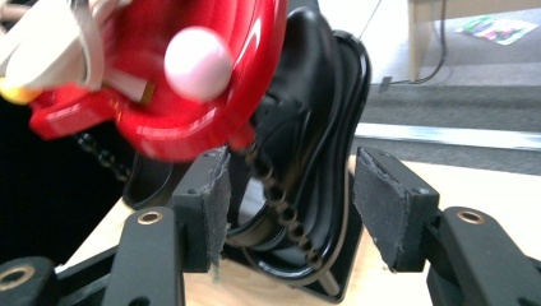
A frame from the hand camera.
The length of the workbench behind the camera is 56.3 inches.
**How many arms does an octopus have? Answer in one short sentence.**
An octopus has eight arms.

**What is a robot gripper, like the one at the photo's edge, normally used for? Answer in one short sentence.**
It is used for grasping and moving objects.

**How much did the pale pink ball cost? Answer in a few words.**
Can't tell from the photo.

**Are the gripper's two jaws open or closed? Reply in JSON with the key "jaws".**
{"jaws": "open"}

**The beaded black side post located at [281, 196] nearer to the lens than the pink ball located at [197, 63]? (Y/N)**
N

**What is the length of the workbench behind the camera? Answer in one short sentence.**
The workbench is 56.3 inches long.

